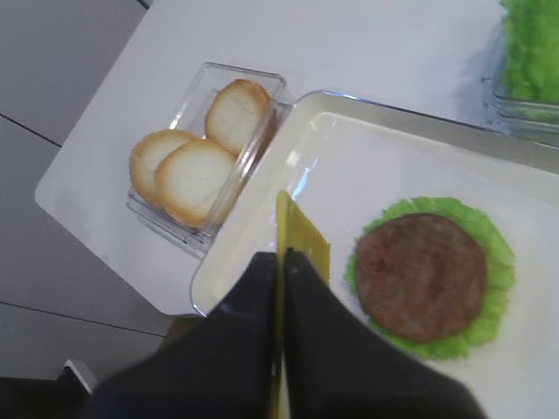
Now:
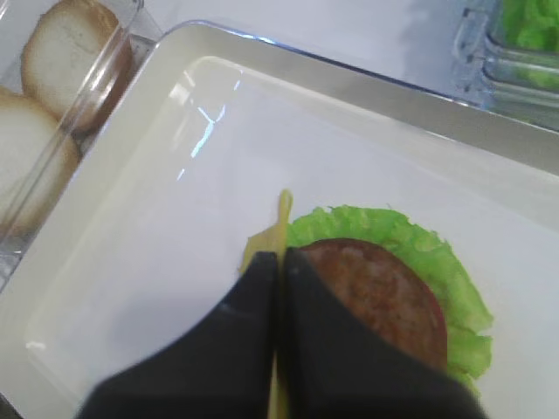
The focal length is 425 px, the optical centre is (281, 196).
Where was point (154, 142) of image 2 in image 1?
[290, 168]
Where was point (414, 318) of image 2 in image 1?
[463, 251]
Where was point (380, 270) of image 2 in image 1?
[442, 227]
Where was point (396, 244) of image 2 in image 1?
[454, 217]
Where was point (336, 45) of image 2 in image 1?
[411, 100]
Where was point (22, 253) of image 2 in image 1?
[214, 237]
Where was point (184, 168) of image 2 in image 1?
[312, 182]
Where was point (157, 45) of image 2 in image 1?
[294, 107]
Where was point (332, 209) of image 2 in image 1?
[412, 200]
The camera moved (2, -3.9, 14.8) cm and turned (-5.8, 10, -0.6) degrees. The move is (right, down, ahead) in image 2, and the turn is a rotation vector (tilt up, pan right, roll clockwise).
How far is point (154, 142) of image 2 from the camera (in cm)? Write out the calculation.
Match in image 1: (290, 168)
Lens distortion: small
Without the rotation = (290, 168) rotated by (5.8, -10, 0.6) degrees = (215, 123)
Disparity in x = 215 - 154 = 61 px
Pixels from centre = 215 - 281 = -66 px
Depth = (focal length * move right - pixels from centre * move ahead) / disparity = (425 * 2 - (-66) * 14.8) / 61 = (850 - (-976.8)) / 61 = 1826.8 / 61 = 29.9 cm
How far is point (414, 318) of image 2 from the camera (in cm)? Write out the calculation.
Match in image 1: (463, 251)
Lens distortion: small
Without the rotation = (463, 251) rotated by (5.8, -10, 0.6) degrees = (379, 207)
Disparity in y = 207 - 318 = -111 px
Pixels from centre = 207 - 196 = 11 px
Depth = (focal length * move down - pixels from centre * move ahead) / disparity = (425 * (-3.9) - 11 * 14.8) / (-111) = (-1657.5 - 162.8) / (-111) = -1820.3 / (-111) = 16.4 cm
